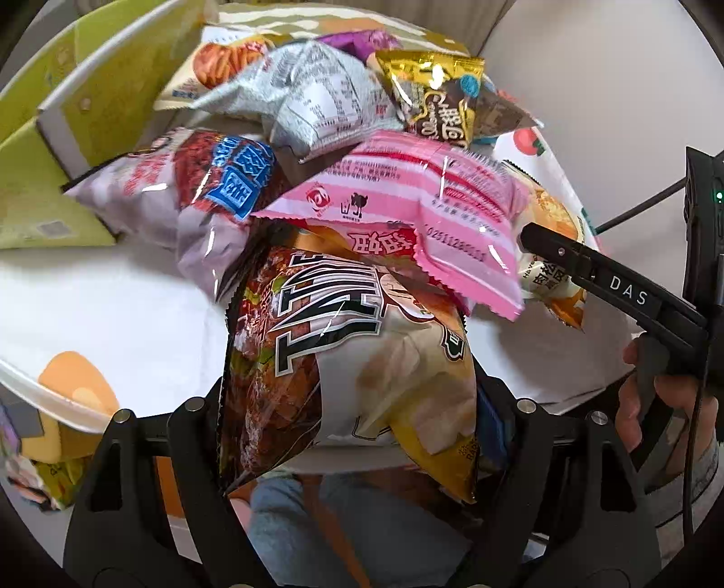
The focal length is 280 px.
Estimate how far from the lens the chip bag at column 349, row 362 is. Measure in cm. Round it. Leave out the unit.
7
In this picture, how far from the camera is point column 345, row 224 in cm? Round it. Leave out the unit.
10
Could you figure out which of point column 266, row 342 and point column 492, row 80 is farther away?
point column 492, row 80
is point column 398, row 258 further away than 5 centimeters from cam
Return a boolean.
true
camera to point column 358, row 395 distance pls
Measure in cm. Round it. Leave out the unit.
7
